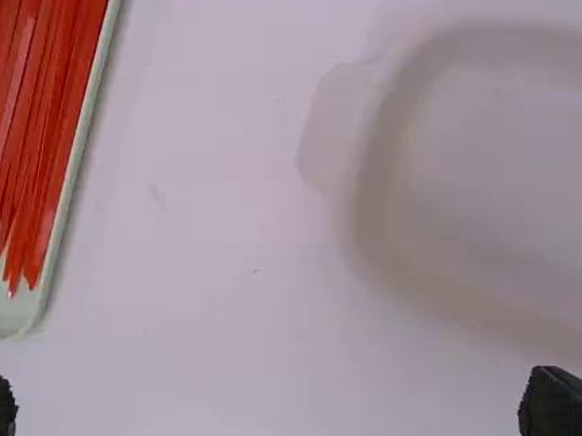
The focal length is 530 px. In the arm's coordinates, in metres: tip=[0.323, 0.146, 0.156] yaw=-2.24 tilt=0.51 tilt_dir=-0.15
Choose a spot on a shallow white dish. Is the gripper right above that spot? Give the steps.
Shallow white dish: pixel (521, 181)
Where the gripper would land: (369, 267)
Error right in the image ≈ 0.073 m
Error up in the image ≈ 0.044 m
Image right, in the arm's axes = (cos(yaw), sin(yaw)) = (cos(-2.24), sin(-2.24)) = (-0.620, -0.784)
Image up, in the arm's axes = (-sin(yaw), cos(yaw)) = (0.784, -0.620)
Move = error right × image right + error up × image up = 0.073 × (-0.620, -0.784) + 0.044 × (0.784, -0.620) = (-0.011, -0.085) m
Goal = tip + move = (0.323, 0.146) + (-0.011, -0.085) = (0.312, 0.061) m
Distance to move = √((-0.011)² + (-0.085)²) = 0.086 m
Lined up (within 0.02 m)? 0.086 ≥ 0.02, so no
